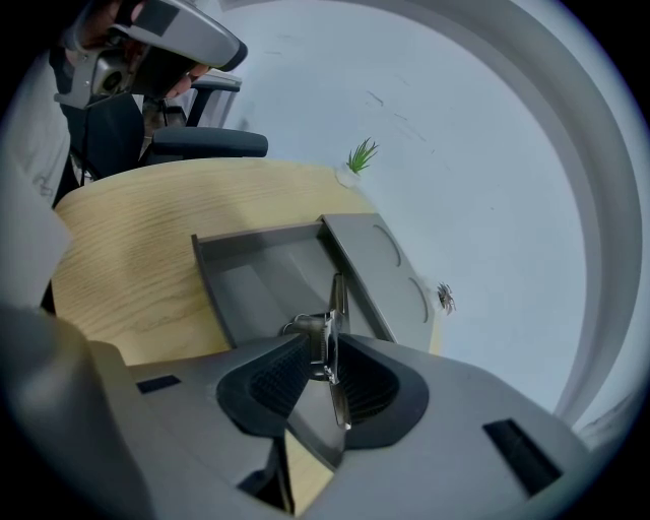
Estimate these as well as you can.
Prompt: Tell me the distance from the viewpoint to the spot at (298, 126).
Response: The distance between the lens and the spot at (298, 126) is 48.6cm.

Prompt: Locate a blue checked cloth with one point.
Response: I can't spot any blue checked cloth.

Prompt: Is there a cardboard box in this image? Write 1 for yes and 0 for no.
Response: 0

